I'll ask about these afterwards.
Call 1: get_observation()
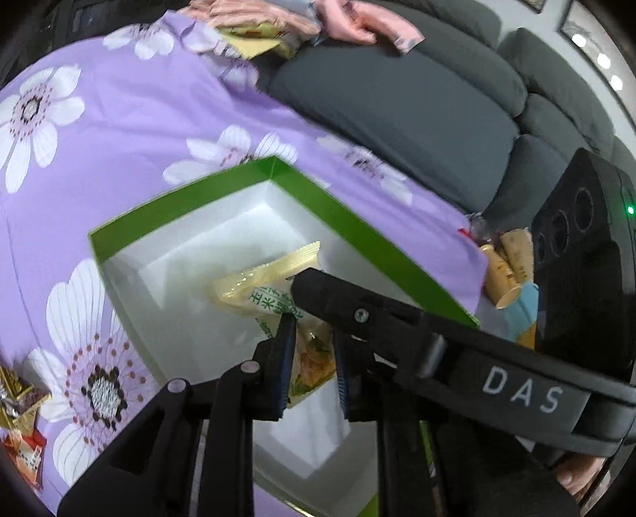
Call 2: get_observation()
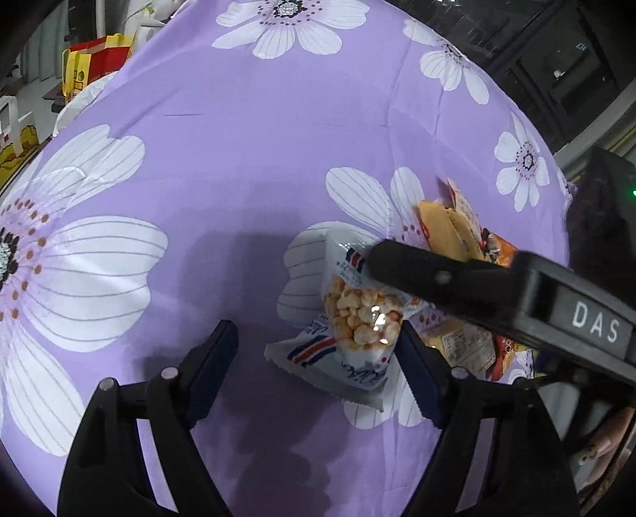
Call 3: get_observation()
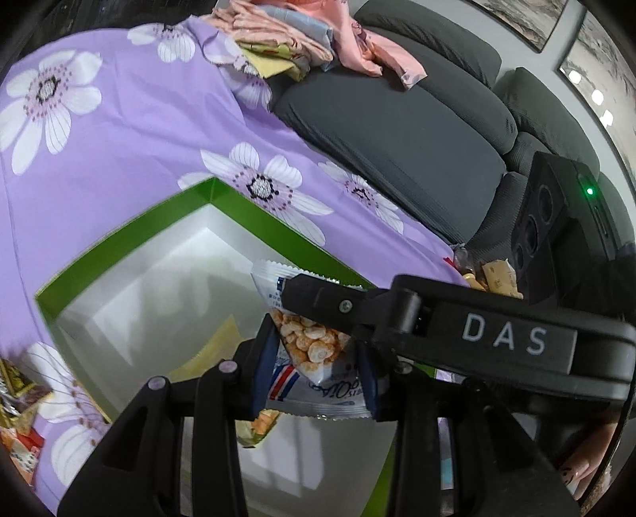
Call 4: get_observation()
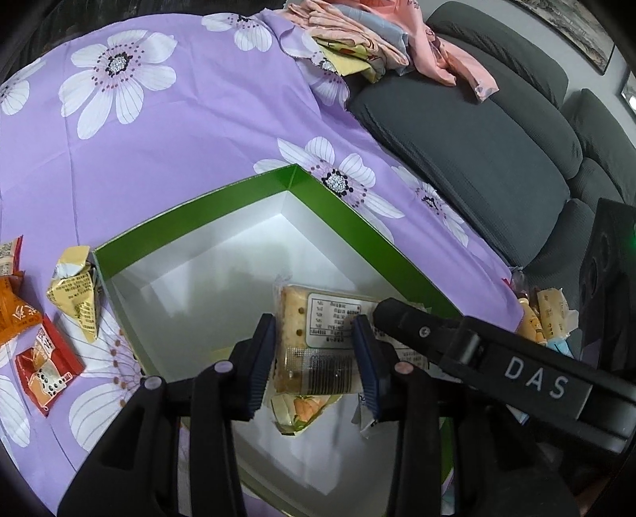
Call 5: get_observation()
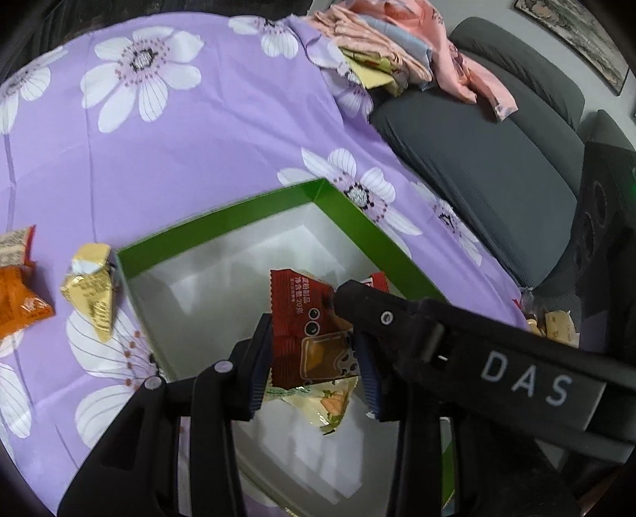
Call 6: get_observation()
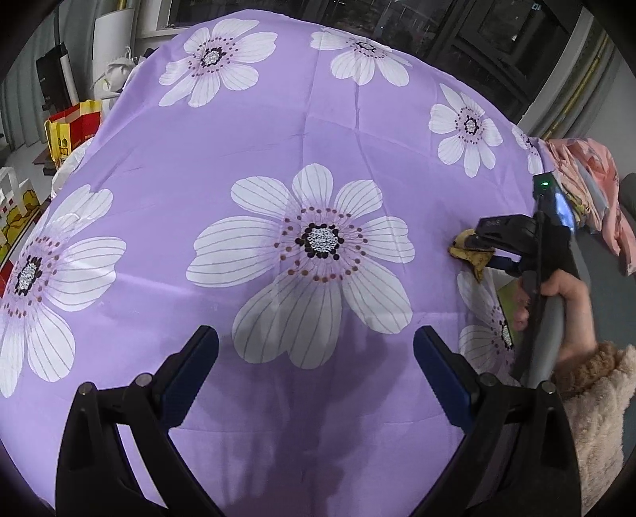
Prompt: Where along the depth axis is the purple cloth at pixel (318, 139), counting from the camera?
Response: About 14.1in.

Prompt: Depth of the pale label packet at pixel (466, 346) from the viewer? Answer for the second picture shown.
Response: About 6.4in.

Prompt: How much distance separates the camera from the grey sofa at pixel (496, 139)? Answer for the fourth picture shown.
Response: About 17.8in.

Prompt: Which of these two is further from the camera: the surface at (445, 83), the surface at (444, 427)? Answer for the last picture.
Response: The surface at (445, 83).

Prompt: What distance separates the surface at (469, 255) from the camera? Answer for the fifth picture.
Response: About 15.3in.

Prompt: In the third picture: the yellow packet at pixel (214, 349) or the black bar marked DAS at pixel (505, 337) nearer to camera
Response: The black bar marked DAS.

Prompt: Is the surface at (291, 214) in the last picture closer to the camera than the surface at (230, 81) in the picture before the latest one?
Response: Yes.

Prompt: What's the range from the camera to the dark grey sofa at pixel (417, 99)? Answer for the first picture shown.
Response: About 18.0in.

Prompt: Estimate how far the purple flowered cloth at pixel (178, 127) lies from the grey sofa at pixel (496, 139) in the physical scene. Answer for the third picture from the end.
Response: About 28.0in.

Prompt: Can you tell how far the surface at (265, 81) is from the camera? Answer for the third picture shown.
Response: About 15.6in.

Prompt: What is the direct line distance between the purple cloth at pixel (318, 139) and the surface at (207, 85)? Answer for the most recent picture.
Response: About 9.8in.

